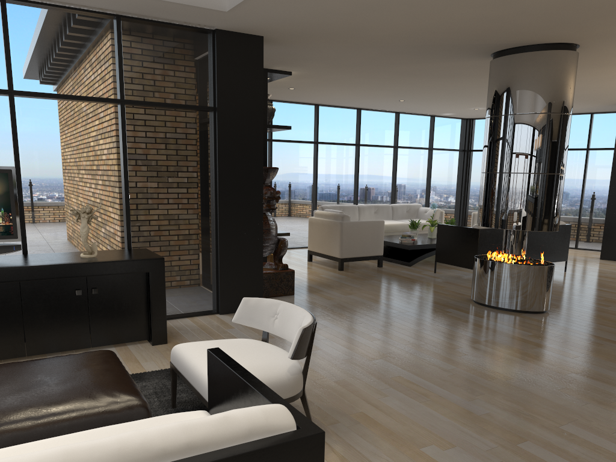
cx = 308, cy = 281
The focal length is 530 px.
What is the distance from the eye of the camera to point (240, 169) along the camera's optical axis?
5.28 metres

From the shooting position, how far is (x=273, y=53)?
5898 millimetres

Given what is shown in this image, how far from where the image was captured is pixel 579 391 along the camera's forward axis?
366cm

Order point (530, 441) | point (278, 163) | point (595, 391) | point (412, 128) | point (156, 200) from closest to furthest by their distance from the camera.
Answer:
point (530, 441)
point (595, 391)
point (156, 200)
point (278, 163)
point (412, 128)

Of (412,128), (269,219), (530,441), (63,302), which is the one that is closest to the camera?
(530,441)

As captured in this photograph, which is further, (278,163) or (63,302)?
(278,163)

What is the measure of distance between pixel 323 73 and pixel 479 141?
6.27 meters

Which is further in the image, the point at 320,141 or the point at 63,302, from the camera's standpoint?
the point at 320,141

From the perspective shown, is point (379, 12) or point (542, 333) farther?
point (542, 333)

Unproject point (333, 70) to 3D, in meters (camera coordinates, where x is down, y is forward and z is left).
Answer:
(-2.69, 6.75, -0.33)

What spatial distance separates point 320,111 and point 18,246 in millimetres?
7239

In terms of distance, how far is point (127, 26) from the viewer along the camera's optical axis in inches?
182

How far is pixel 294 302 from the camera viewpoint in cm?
602

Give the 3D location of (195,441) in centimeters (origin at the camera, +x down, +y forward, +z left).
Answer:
(40, 132, 28)

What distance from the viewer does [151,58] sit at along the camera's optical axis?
15.6 ft

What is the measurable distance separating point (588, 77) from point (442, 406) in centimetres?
570

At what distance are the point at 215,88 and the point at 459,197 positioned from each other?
8.58 metres

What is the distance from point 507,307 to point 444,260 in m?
2.12

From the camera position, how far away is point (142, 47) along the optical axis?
471cm

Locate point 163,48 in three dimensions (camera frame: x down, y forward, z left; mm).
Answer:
(-2111, 4802, 1308)

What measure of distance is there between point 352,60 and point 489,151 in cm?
189

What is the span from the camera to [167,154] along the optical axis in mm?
4993

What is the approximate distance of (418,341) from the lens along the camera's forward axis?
185 inches
